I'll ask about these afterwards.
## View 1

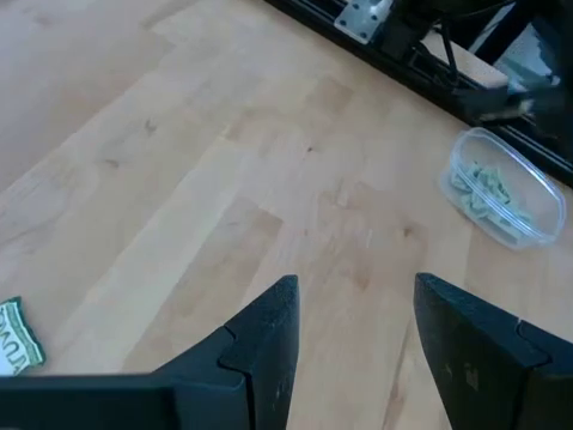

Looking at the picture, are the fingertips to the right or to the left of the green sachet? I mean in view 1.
Right
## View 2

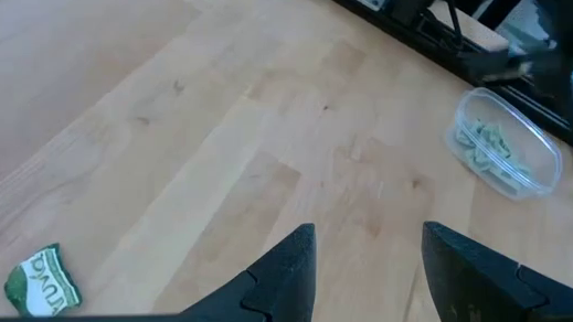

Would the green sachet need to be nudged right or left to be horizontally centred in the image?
Right
